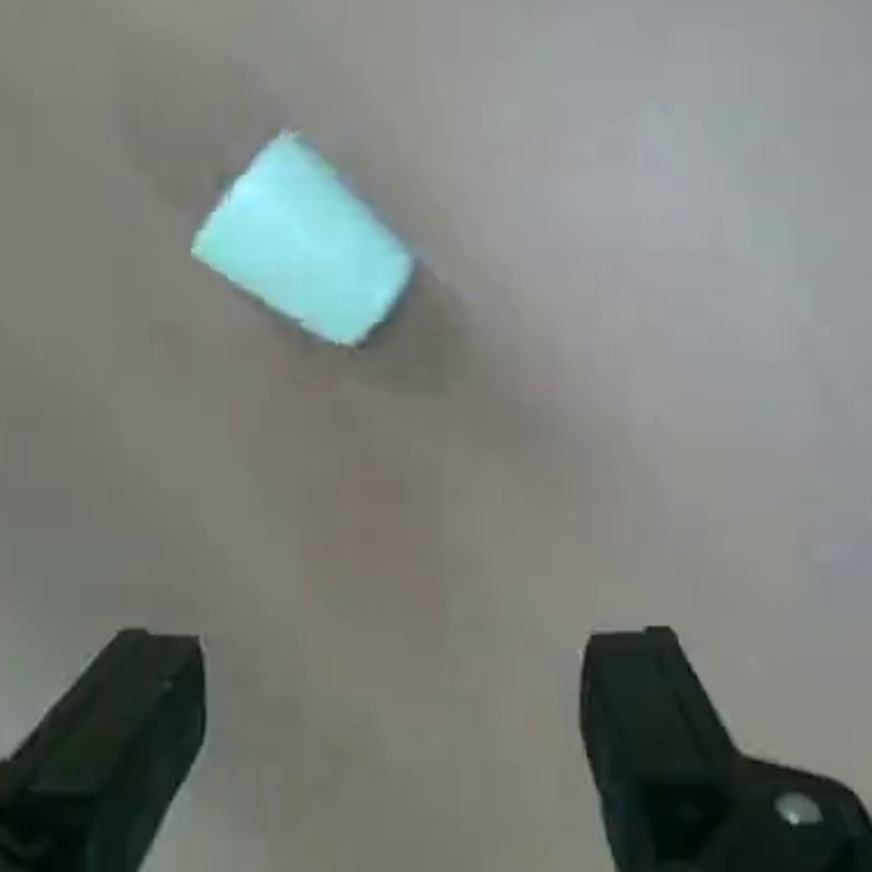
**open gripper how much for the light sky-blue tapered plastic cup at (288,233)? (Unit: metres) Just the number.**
0.087

